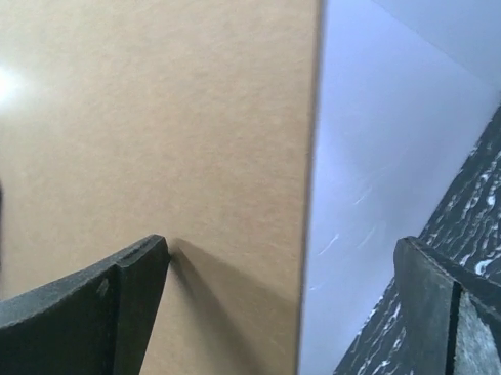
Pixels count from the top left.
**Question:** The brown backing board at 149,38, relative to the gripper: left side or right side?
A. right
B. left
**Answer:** B

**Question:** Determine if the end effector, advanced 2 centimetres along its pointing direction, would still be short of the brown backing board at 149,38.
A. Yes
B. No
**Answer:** A

